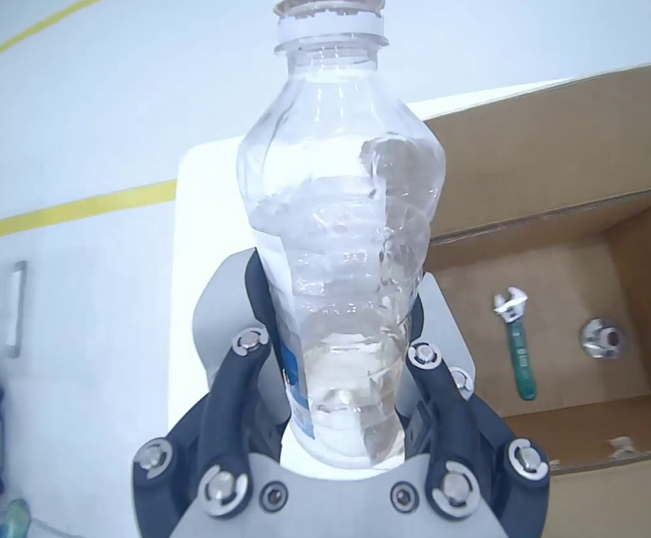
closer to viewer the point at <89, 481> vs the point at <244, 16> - The point at <89, 481>
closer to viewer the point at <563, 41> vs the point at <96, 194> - The point at <563, 41>
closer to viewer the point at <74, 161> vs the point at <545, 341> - The point at <545, 341>
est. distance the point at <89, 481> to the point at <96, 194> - 4.2 feet
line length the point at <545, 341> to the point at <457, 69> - 3.9 feet
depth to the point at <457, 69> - 3.8 feet
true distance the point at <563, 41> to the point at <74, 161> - 7.4 feet
